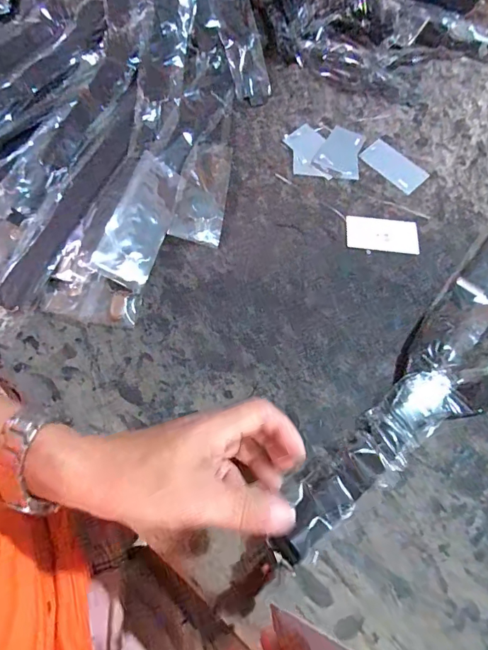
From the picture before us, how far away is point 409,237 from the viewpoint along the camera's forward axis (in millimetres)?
450

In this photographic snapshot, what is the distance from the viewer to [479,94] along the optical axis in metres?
0.55

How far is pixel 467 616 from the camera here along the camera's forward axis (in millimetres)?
322

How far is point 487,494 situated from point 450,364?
0.343 feet

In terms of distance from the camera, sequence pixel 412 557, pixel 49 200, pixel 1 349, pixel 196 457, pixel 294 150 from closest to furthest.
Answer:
pixel 196 457 → pixel 412 557 → pixel 1 349 → pixel 49 200 → pixel 294 150

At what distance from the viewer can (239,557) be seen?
322mm

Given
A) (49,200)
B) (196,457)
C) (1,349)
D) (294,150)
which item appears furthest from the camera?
(294,150)

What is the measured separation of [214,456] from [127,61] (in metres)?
0.44

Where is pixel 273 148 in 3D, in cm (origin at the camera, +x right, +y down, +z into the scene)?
(3.1, -19.9, 48.5)

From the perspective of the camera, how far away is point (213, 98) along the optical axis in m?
0.48

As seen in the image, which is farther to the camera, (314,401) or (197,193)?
(197,193)

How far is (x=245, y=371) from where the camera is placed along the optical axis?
38.2 centimetres

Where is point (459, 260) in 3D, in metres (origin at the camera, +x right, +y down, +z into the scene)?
(0.212, -0.064, 0.440)

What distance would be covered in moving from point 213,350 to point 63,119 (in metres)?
0.30

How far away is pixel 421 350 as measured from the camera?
38.2cm

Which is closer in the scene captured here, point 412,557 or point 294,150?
point 412,557

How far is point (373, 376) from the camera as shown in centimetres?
38.8

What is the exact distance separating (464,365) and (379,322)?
0.256 ft

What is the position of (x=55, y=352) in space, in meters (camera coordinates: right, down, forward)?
(-0.166, 0.023, 0.374)

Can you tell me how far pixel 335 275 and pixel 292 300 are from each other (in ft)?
0.17

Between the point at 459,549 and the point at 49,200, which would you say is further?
the point at 49,200

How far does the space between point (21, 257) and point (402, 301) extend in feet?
1.18

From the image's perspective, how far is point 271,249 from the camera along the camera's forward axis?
1.423ft
